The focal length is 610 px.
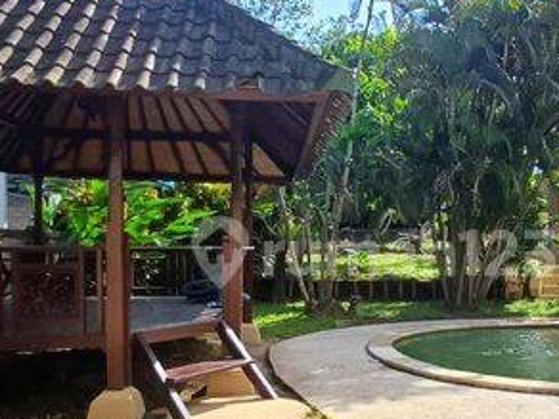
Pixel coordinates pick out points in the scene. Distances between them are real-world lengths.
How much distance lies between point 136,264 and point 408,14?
873 cm

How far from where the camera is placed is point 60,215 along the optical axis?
1353cm

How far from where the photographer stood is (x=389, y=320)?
1296cm

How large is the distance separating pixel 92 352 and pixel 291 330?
411 cm

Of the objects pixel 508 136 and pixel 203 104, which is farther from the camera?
pixel 508 136

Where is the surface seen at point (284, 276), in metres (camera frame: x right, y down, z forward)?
(0.21, 1.83, 16.68)

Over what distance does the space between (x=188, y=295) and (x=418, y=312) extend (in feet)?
19.7

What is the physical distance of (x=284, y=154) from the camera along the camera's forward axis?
28.6 feet

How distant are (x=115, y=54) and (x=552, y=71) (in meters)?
12.2

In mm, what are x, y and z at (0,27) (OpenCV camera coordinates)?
(-2217, -1465, 5564)

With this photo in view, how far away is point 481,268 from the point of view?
14.9 metres

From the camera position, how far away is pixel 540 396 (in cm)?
582

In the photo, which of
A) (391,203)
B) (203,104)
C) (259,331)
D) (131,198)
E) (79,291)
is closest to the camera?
(79,291)

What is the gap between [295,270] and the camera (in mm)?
14987

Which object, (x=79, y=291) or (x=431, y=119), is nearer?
(x=79, y=291)

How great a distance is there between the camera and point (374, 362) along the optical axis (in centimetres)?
797

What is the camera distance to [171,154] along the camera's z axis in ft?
33.4

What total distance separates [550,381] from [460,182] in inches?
343

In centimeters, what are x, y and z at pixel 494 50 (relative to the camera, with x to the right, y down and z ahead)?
(526, -385, 1455)

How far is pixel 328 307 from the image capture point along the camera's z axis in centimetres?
1428

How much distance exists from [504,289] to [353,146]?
577 centimetres

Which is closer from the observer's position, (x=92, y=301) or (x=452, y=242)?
(x=92, y=301)

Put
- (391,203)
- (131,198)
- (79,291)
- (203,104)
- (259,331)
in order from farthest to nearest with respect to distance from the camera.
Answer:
(391,203) → (131,198) → (259,331) → (203,104) → (79,291)
